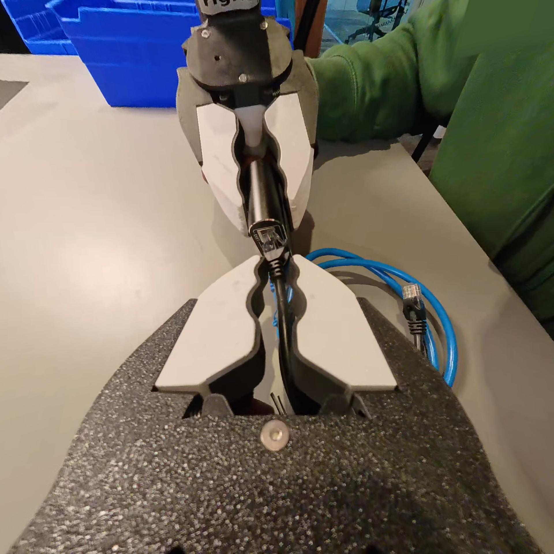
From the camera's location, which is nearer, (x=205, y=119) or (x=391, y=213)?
(x=205, y=119)

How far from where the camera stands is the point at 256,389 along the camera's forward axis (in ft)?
0.523

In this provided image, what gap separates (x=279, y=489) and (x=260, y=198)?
0.446 ft

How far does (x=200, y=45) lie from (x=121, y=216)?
16.4 centimetres

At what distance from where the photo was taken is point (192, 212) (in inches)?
9.71

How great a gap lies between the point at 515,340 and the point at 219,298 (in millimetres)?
239

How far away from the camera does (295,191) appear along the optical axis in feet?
0.509

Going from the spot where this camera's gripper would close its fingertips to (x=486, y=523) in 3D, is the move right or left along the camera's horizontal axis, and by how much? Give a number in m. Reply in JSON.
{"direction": "right", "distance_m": 0.036}

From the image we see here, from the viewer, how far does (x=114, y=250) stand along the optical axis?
21.4 cm

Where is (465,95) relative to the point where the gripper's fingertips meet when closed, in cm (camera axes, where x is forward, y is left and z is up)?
(9.7, -19.6, 17.8)

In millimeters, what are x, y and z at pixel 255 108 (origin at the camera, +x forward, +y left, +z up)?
(177, 16, 128)

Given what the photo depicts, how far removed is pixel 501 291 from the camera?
21.2cm

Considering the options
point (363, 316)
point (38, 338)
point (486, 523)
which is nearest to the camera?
point (486, 523)

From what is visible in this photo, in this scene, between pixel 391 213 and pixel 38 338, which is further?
pixel 391 213

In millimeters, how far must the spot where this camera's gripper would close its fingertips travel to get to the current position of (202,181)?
188

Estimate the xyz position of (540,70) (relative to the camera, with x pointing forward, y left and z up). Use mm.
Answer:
(180, -205, 160)

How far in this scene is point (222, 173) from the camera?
15.4cm

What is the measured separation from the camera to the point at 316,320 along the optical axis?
0.084 metres

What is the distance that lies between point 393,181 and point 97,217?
0.339 m

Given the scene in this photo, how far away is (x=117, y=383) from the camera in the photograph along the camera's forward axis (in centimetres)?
6.3

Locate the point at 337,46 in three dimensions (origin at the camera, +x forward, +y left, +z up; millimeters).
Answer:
(274, -72, 273)

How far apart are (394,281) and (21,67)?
2.310 ft

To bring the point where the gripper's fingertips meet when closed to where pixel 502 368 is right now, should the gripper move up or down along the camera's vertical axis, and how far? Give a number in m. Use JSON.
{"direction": "down", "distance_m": 0.079}

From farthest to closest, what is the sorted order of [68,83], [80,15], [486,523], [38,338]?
1. [68,83]
2. [80,15]
3. [38,338]
4. [486,523]

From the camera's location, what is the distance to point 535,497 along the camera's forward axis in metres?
0.136

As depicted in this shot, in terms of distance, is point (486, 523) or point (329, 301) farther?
point (329, 301)

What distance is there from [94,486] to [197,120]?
0.187 meters
